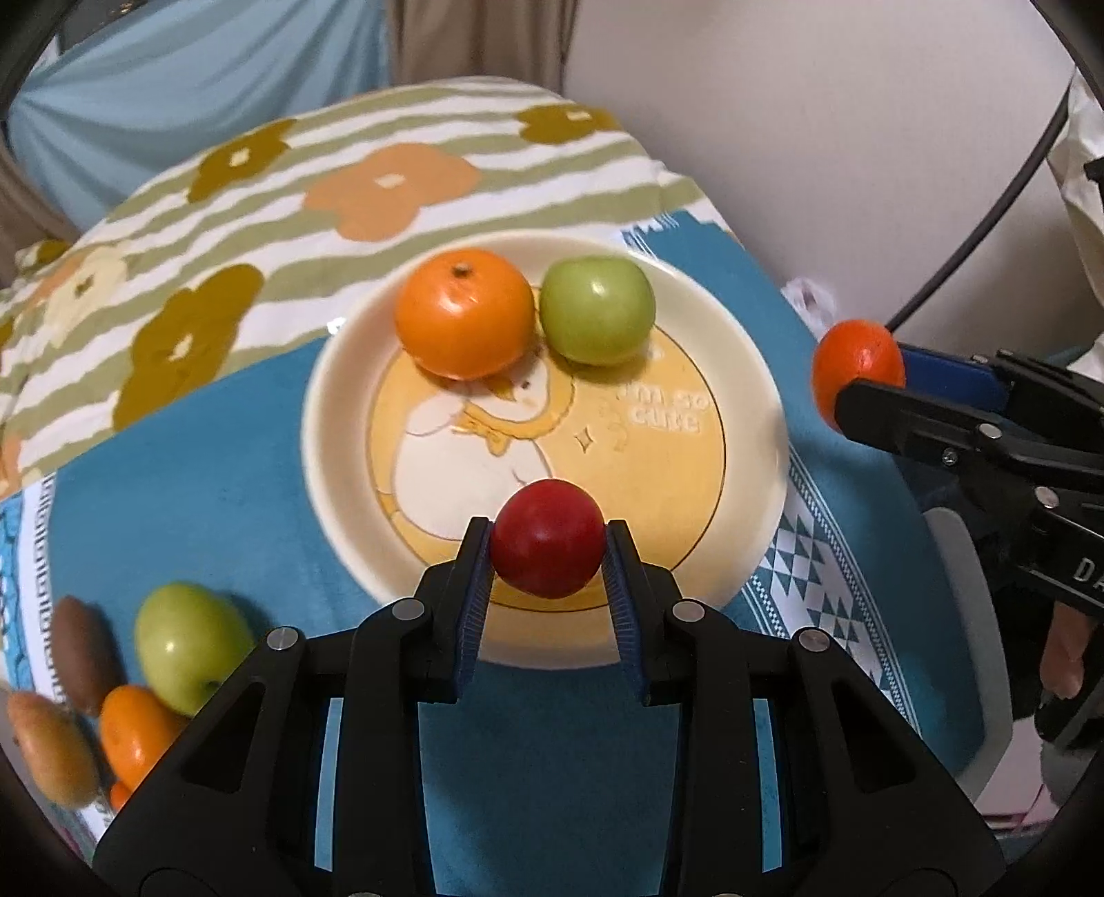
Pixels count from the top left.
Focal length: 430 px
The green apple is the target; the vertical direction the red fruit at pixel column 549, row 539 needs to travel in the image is up.
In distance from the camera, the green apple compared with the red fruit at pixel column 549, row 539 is farther.
